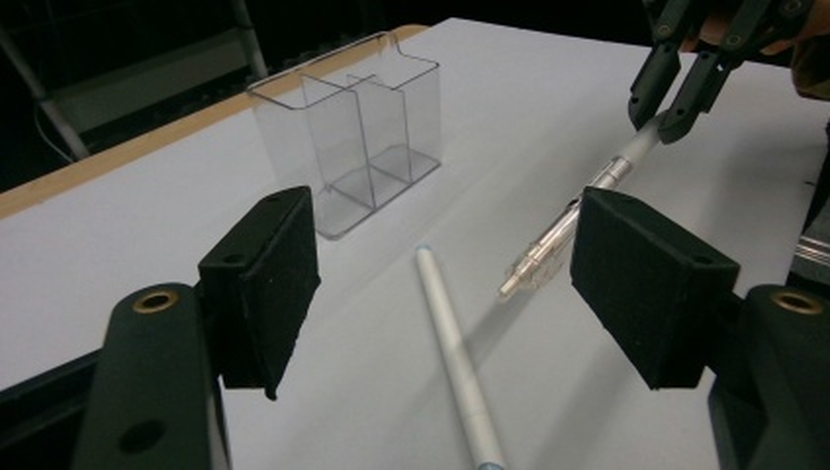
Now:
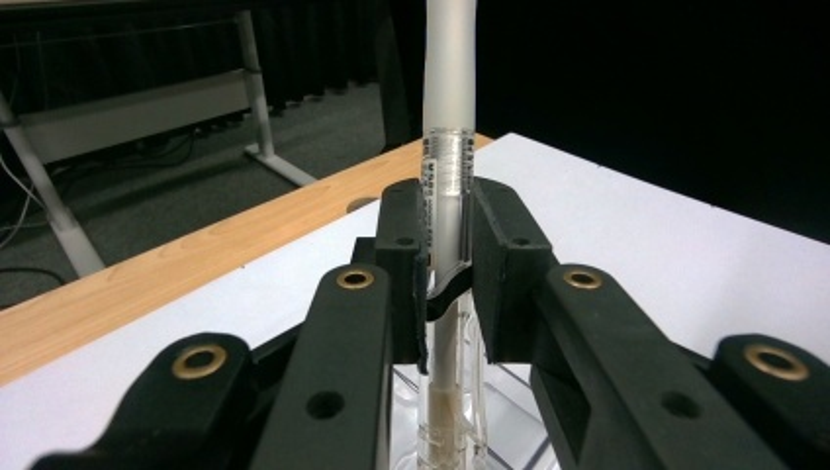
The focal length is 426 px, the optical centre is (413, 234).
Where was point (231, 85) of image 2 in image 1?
[228, 44]
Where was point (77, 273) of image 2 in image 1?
hidden
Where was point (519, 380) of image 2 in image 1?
[421, 143]
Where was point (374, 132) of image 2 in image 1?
hidden
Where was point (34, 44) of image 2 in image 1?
[48, 24]
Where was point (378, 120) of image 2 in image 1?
hidden
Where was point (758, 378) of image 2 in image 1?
on the gripper
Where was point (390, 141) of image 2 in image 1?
hidden
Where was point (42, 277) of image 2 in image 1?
hidden
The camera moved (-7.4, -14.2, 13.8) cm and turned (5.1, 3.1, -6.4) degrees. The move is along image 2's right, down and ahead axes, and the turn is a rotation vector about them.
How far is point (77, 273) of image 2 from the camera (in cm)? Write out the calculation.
Same point in image 1: hidden, so can't triangulate
Depth by eye ≈ 126.6 cm
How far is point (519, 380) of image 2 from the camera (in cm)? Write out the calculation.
Same point in image 1: (421, 143)
Lens distortion: small
Corrected for the turn = (421, 143) rotated by (-5.1, -3.1, 6.4) degrees = (406, 182)
Disparity in y = 182 - 380 = -198 px
Pixels from centre = 182 - 234 = -52 px
Depth = (focal length · move down - pixels from centre · move ahead) / disparity = (426 · (-14.2) - (-52) · 13.8) / (-198) = (-6049.2 - (-717.6)) / (-198) = -5331.6 / (-198) = 26.9 cm
